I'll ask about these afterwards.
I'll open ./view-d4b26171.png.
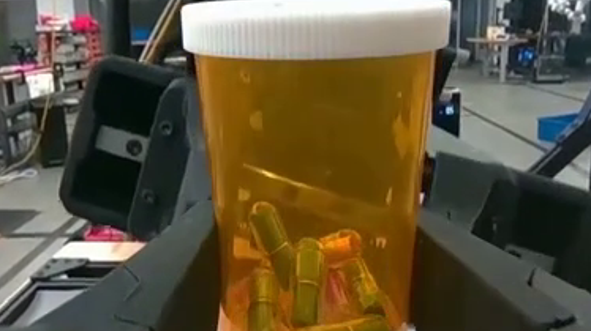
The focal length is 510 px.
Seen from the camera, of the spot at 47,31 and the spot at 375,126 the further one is the spot at 47,31.
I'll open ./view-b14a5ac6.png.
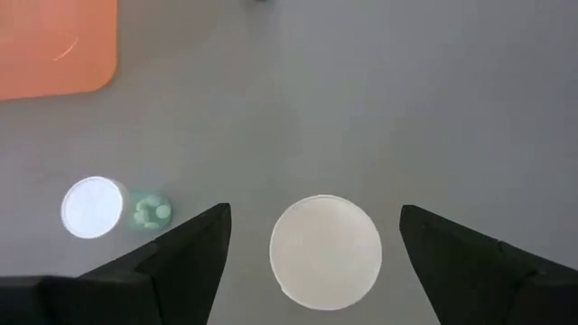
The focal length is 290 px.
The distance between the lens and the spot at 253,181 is 188 mm.
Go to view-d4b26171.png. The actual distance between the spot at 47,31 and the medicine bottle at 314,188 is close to 5266 mm.
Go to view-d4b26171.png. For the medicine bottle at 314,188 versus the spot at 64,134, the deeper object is the spot at 64,134.
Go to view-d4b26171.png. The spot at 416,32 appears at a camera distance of 73 mm.
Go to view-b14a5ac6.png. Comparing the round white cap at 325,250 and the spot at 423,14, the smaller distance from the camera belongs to the round white cap at 325,250.
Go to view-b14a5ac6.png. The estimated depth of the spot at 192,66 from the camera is 202 mm.
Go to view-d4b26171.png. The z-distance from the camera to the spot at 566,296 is 69 mm.
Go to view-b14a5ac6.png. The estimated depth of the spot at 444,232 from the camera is 81 mm.
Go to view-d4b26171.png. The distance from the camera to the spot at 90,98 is 181 mm.
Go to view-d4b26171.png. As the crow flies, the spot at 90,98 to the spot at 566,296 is 162 mm.
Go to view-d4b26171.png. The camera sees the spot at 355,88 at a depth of 73 mm.
